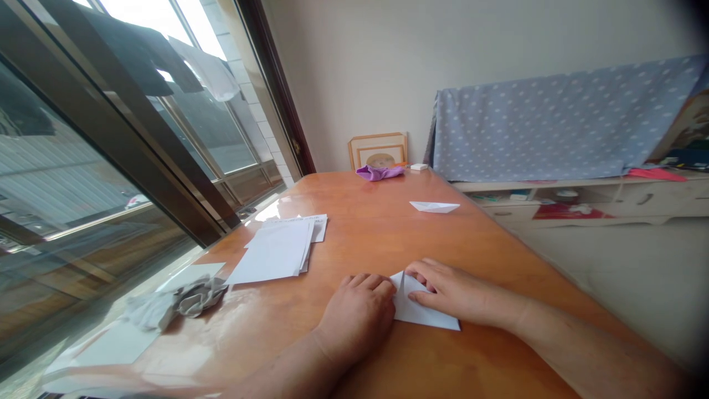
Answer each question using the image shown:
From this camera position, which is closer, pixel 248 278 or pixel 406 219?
pixel 248 278

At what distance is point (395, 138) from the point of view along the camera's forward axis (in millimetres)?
1442

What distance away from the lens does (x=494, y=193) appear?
1436mm

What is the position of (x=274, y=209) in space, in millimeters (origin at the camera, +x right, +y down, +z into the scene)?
(-1308, 94, 2812)

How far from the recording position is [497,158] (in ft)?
4.152

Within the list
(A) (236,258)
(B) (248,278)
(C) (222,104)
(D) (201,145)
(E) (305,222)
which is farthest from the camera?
(C) (222,104)

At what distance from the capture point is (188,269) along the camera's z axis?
454 mm

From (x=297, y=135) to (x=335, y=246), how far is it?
3.935 ft

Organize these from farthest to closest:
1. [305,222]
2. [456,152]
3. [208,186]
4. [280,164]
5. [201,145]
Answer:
1. [201,145]
2. [280,164]
3. [456,152]
4. [208,186]
5. [305,222]

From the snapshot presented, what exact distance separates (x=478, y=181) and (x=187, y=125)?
299.7 centimetres

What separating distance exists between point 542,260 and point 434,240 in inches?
7.63

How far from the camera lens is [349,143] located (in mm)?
1487

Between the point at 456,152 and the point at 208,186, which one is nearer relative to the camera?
the point at 208,186

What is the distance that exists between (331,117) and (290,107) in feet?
1.077

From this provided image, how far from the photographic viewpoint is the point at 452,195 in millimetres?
671

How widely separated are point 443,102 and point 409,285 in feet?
4.227

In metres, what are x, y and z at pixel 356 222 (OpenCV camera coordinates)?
(0.001, 0.074, 0.539)

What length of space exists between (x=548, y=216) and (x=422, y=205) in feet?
5.315

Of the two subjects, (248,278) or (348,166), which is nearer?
(248,278)

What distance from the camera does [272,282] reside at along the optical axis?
1.193ft

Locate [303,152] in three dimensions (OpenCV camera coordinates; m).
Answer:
(-0.398, -0.518, 1.330)

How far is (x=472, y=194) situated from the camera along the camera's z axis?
1.446 meters

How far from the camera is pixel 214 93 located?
171.4 centimetres
